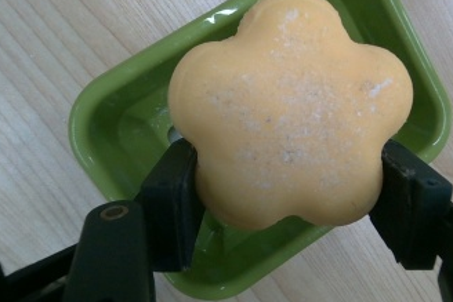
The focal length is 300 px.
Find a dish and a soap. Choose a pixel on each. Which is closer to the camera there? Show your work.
Dish: pixel (104, 113), depth ≈ 10.5 cm
Soap: pixel (289, 109), depth ≈ 6.2 cm
Comparison: 6.2 < 10.5
Answer: soap
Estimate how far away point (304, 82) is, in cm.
6.3
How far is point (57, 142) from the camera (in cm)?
12.9
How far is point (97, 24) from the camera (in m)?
0.127
